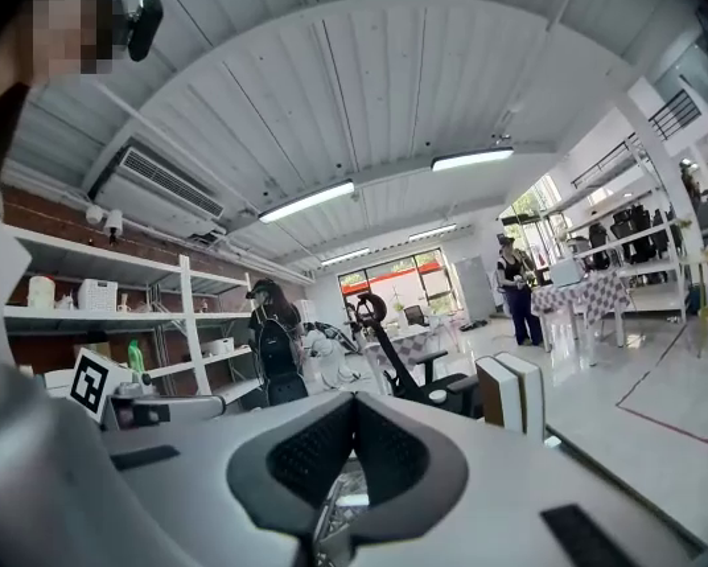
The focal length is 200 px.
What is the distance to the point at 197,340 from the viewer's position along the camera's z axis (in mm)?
1448

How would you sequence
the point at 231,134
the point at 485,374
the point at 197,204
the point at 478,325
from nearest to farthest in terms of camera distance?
the point at 485,374 → the point at 231,134 → the point at 197,204 → the point at 478,325

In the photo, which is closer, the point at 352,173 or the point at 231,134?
the point at 231,134

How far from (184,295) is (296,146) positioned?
1.801 meters

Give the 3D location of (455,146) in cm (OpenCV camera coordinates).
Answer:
(133.0, -185.2, 220.8)

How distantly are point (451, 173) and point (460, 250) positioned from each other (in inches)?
97.17

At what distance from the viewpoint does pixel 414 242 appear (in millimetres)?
4827

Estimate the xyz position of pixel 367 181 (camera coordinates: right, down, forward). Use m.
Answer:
(0.172, -1.297, 2.393)

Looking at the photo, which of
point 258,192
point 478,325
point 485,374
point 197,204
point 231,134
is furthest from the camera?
point 478,325

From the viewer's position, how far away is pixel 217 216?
203.0 cm

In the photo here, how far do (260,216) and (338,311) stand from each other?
9.938 ft

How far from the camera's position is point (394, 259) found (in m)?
4.775

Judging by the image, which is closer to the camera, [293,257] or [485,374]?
[485,374]

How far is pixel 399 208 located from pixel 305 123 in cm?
248.2

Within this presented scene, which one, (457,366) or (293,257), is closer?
(457,366)

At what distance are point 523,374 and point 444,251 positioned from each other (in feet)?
16.540

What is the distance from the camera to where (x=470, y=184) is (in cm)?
318.0

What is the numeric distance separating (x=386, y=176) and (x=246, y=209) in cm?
173.7

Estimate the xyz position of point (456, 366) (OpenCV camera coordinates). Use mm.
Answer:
(1500, 1209, 2570)

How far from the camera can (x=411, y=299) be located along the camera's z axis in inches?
183.79

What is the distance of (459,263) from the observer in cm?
483.9

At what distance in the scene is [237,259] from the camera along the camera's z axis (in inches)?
119.29

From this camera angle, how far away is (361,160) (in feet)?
7.442
